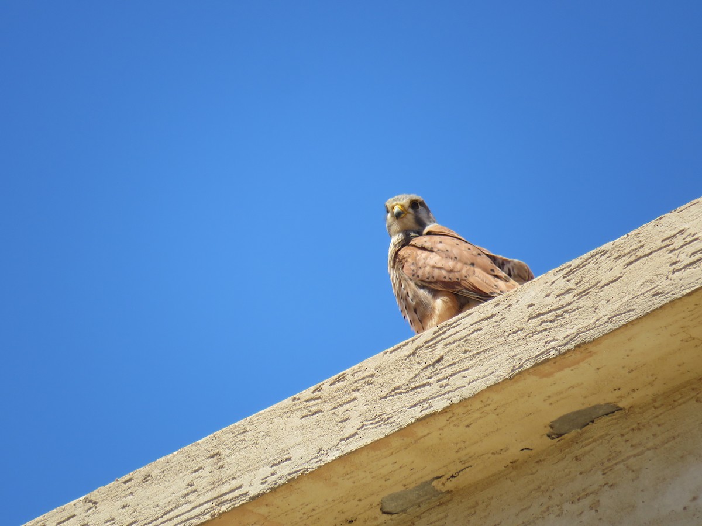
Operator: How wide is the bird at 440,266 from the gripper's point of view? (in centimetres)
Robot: Roughly 9.5 centimetres.
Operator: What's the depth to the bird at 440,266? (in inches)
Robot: Roughly 41.1 inches.
